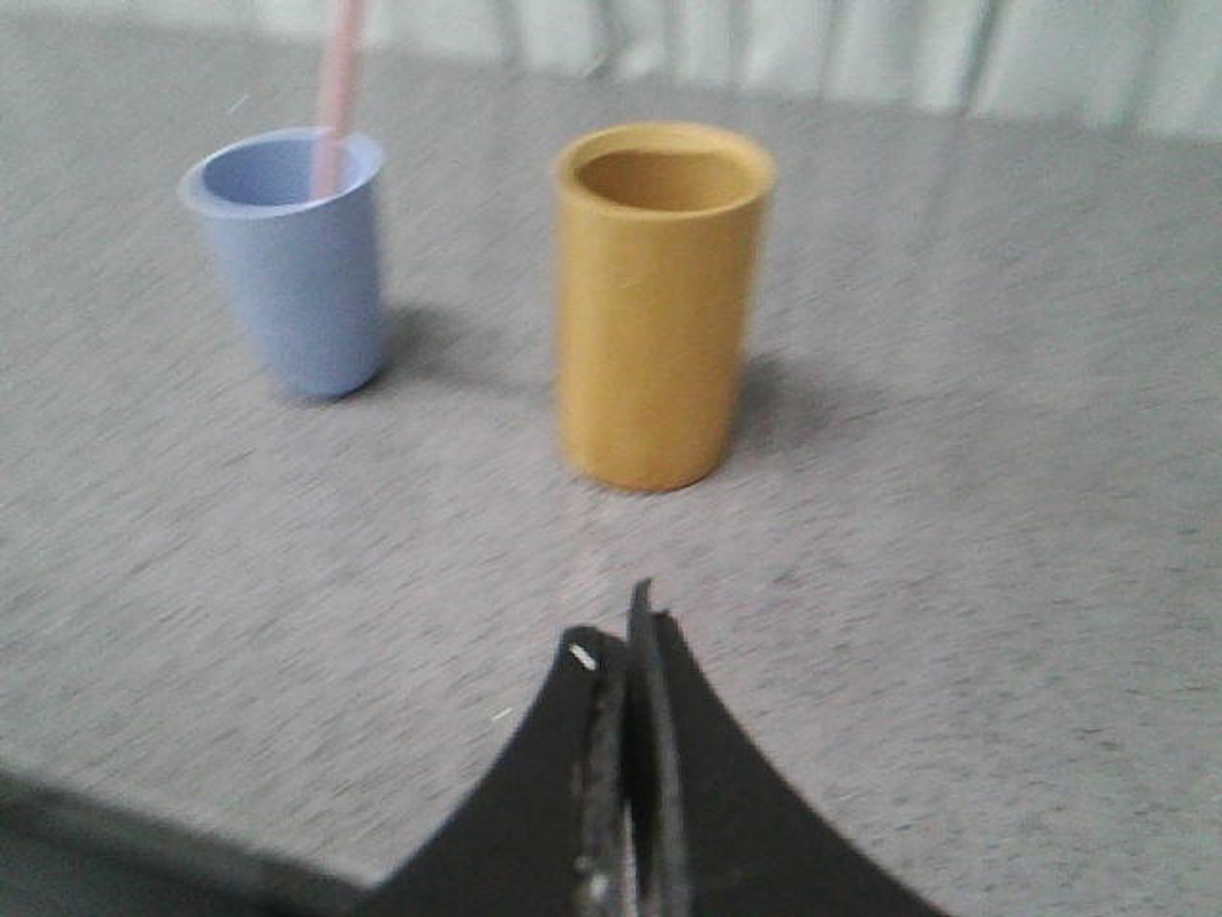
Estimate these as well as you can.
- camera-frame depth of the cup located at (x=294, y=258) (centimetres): 39.5
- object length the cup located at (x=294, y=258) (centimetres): 11.6
